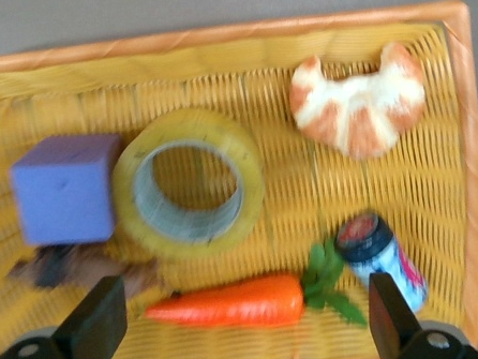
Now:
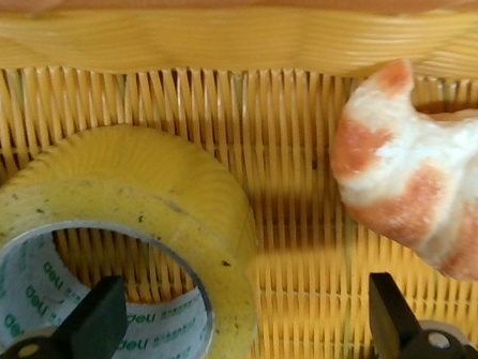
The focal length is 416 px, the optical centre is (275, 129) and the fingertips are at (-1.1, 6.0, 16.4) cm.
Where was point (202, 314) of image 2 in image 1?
[236, 195]
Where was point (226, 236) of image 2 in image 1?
[245, 145]
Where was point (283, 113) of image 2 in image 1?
[266, 91]
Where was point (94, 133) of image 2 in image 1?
[172, 112]
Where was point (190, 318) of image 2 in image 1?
[230, 202]
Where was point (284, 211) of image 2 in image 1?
[274, 146]
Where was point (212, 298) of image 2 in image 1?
[240, 176]
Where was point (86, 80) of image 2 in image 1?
[166, 86]
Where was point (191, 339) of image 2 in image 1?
[231, 208]
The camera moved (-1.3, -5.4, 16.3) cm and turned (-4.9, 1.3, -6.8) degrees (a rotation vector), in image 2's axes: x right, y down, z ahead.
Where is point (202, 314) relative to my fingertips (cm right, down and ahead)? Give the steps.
In image 1: (236, 195)
Lens distortion: small
Without the rotation = (236, 195) rotated by (4.9, -1.3, 6.8) degrees = (221, 154)
Disparity in y = 154 - 314 = -160 px
Pixels from centre = 154 - 129 = 25 px
Depth = (focal length * move down - pixels from centre * move ahead) / disparity = (416 * (-5.4) - 25 * 16.3) / (-160) = (-2246.4 - 407.5) / (-160) = -2653.9 / (-160) = 16.6 cm
Right of the camera = (x - centre x) * depth / focal length = (202 - 275) * 16.6 / 416 = -2.9 cm
Down from the camera = (y - centre y) * depth / focal length = (314 - 129) * 16.6 / 416 = 7.4 cm
From the fingertips = (right, down, depth) - fingertips = (-2.9, 7.4, 16.6) - (-1.1, 6.0, 16.4) = (-1.8, 1.4, 0.2) cm
Would the fingertips close on that exact spot? maybe
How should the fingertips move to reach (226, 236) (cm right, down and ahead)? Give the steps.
In image 1: (245, 145)
Lens distortion: small
Without the rotation = (245, 145) rotated by (4.9, -1.3, 6.8) degrees = (236, 105)
Disparity in y = 105 - 236 = -131 px
Pixels from centre = 105 - 129 = -24 px
Depth = (focal length * move down - pixels from centre * move ahead) / disparity = (416 * (-5.4) - (-24) * 16.3) / (-131) = (-2246.4 - (-391.2)) / (-131) = -1855.2 / (-131) = 14.2 cm
Right of the camera = (x - centre x) * depth / focal length = (226 - 275) * 14.2 / 416 = -1.7 cm
Down from the camera = (y - centre y) * depth / focal length = (236 - 129) * 14.2 / 416 = 3.7 cm
From the fingertips = (right, down, depth) - fingertips = (-1.7, 3.7, 14.2) - (-1.1, 6.0, 16.4) = (-0.6, -2.3, -2.2) cm
Would the fingertips close on that exact spot? no
